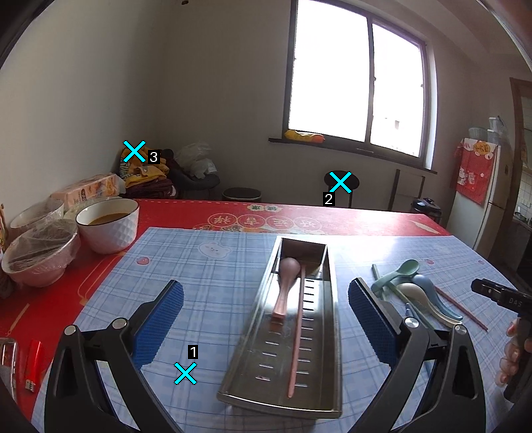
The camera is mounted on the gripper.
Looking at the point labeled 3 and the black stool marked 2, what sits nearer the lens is the point labeled 3.
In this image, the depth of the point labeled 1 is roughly 0.152 meters.
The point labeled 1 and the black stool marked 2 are 1.332 meters apart.
